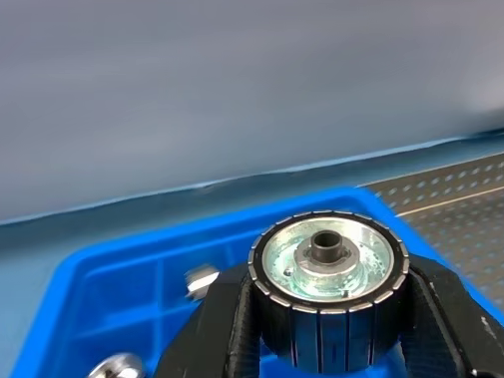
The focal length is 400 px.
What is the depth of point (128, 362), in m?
0.211
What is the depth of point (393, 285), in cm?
7.9
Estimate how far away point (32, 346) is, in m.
0.191
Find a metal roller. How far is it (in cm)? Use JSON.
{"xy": [328, 270], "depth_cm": 8.4}
